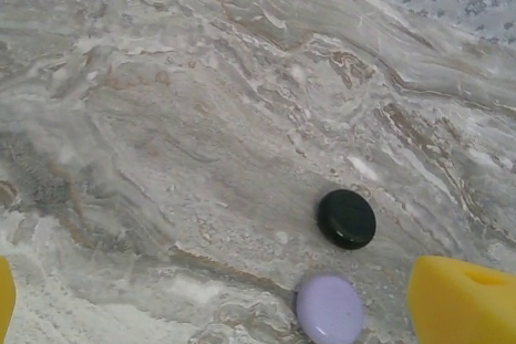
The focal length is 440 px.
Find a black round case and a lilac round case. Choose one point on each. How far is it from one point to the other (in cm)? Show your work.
Black round case: pixel (348, 218), depth ≈ 34.6 cm
Lilac round case: pixel (330, 310), depth ≈ 30.4 cm
Offset across the image ≈ 6.1 cm
Depth offset = 34.6 − 30.4 = 4.2 cm
Total distance = √(offset across the image² + depth offset²) = √(6.1² + 4.2²) = 7.4 cm
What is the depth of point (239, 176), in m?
0.359
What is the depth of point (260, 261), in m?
0.327
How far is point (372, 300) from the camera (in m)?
0.337
